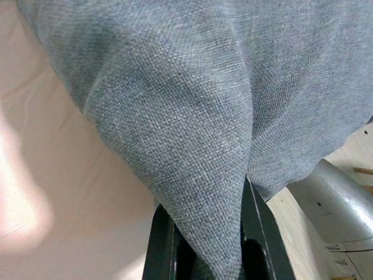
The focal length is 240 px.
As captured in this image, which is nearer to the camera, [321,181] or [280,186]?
[280,186]

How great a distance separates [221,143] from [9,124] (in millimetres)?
132

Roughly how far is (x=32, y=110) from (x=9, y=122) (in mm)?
13

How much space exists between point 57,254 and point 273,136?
0.418 feet

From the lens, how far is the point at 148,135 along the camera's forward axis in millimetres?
63

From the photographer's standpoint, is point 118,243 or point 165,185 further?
point 118,243

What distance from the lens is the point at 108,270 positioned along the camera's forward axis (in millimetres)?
136

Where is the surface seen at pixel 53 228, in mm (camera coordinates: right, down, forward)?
(-74, 49, 130)

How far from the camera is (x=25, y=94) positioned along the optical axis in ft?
0.464

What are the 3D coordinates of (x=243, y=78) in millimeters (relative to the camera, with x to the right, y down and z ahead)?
(15, -17, 66)

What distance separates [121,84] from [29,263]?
4.63 inches

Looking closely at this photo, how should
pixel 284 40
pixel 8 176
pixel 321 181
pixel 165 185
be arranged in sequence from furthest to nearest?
1. pixel 321 181
2. pixel 8 176
3. pixel 284 40
4. pixel 165 185

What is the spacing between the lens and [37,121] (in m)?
0.140

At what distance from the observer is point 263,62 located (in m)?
0.083

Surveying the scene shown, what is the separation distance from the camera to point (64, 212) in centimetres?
13.4

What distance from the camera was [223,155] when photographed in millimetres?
63

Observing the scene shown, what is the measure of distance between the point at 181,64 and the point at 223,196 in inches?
1.41

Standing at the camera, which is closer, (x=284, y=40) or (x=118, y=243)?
(x=284, y=40)

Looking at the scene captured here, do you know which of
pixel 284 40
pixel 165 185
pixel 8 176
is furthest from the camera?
pixel 8 176

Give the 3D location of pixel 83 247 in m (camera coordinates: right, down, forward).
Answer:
(-0.059, 0.062, 0.134)

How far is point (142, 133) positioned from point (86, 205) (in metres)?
0.098

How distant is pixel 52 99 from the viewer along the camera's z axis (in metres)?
0.147

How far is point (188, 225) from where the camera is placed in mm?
60
